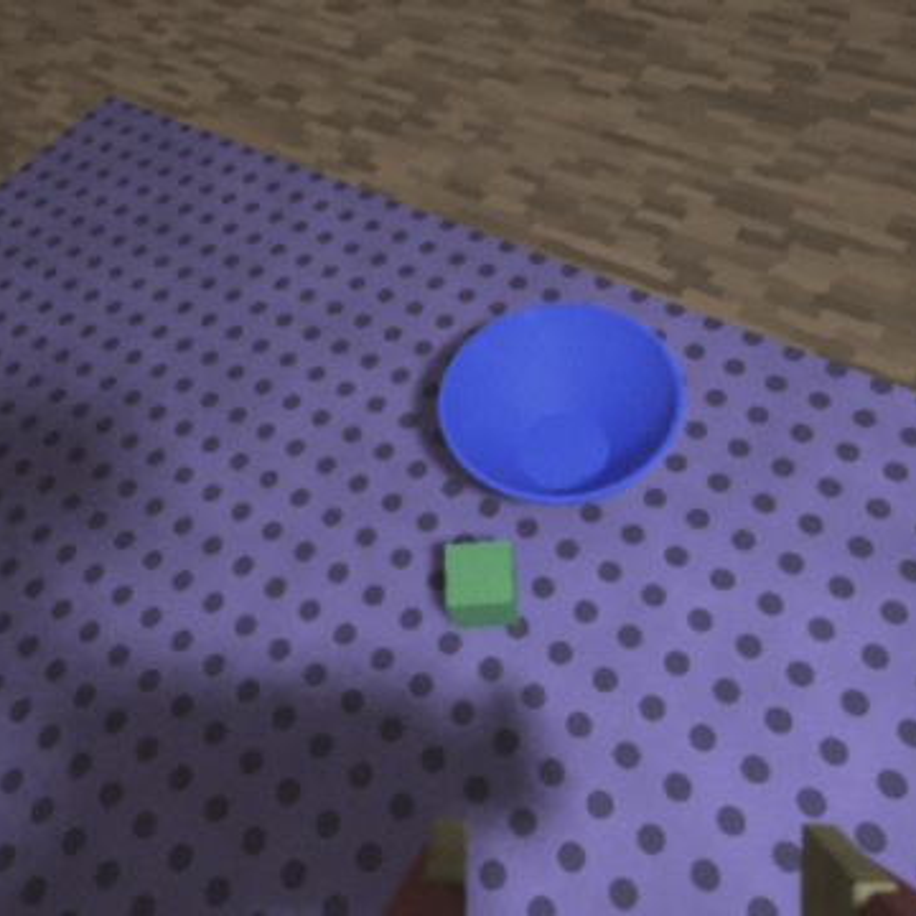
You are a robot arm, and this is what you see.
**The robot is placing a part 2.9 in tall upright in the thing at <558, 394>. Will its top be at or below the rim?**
no

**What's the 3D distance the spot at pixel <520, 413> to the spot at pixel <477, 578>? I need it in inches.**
4.2

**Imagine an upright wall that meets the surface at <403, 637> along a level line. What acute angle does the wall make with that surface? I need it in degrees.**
90

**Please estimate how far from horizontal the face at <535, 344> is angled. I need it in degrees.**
60

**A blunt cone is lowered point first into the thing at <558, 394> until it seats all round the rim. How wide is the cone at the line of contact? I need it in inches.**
4.5

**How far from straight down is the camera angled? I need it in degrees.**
32

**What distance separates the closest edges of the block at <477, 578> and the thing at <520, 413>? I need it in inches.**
0.8

